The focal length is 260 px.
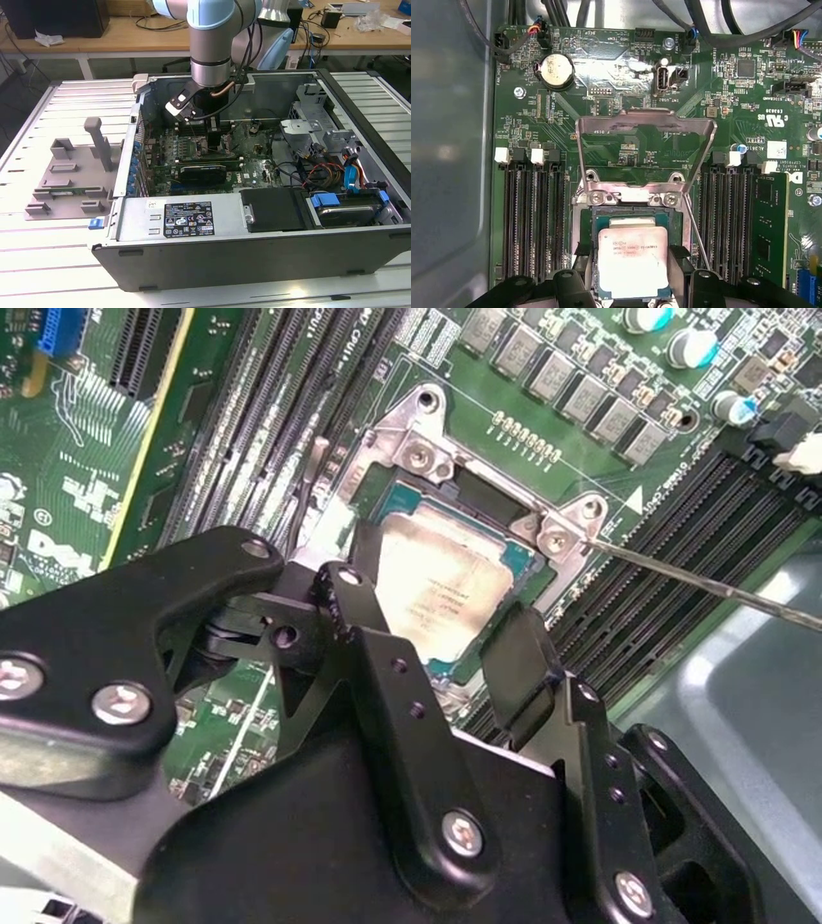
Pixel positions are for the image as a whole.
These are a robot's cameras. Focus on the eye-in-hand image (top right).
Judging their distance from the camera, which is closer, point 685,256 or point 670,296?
point 685,256

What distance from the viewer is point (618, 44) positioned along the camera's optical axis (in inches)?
6.55

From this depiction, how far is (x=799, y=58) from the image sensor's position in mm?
169

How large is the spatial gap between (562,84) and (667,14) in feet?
0.241

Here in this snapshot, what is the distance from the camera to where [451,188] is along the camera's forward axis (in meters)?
0.128

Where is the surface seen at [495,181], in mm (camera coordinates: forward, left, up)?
(162, 77, -15)

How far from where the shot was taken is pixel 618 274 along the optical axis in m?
0.158

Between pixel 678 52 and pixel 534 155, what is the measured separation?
11.4 cm

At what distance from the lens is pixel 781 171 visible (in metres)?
0.169

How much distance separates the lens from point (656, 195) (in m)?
0.158

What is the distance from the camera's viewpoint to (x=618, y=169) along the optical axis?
0.546ft

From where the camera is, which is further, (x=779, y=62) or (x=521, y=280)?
(x=779, y=62)

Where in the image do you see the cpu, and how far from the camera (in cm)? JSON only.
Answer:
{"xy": [632, 257], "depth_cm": 15.8}

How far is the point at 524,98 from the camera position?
16.5 centimetres

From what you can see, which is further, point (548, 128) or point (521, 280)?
point (548, 128)

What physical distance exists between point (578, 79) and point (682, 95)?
6.9 cm

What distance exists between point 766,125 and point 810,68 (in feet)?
0.161

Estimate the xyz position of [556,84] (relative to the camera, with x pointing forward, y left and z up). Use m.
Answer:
(0.160, 0.037, 0.046)
